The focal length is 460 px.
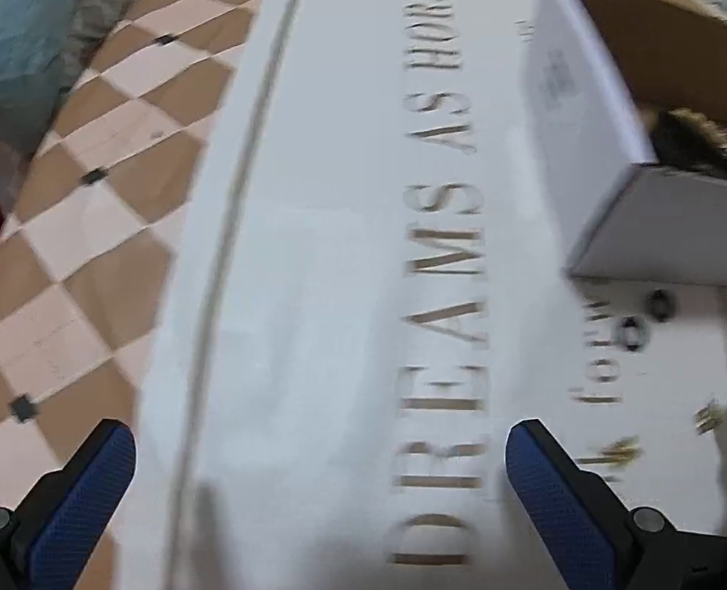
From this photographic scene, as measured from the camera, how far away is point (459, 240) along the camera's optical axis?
17.9 centimetres

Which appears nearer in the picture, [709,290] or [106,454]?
[106,454]

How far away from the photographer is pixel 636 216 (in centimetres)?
12.8

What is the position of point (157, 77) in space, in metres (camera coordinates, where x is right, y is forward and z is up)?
(-0.120, 0.230, 0.131)

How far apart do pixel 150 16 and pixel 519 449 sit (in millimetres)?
348

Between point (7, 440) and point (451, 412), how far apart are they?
18.4 cm

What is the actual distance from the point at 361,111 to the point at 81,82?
19.3 cm

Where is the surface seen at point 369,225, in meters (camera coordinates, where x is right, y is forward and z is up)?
(0.003, 0.182, 0.028)

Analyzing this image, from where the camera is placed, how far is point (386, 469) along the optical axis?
0.475 ft

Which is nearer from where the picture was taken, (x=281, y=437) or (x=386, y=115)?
(x=281, y=437)

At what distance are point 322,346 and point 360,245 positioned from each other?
4.3cm

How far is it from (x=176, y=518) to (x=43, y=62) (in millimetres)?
306

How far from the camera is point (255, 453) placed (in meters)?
0.147

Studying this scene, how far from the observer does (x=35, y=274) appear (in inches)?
7.00

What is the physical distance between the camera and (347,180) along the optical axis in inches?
7.56

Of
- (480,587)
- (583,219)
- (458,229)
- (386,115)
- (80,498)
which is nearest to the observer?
(80,498)

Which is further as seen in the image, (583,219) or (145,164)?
(145,164)

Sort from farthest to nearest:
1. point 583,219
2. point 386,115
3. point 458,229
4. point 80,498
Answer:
point 386,115
point 458,229
point 583,219
point 80,498

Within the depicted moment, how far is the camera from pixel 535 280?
0.171 m

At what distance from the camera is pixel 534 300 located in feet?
0.550

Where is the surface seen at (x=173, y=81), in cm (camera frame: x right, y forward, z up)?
(-10.7, 22.7, 12.4)

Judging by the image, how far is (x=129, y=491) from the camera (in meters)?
0.140

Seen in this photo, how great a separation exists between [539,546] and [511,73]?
225 mm
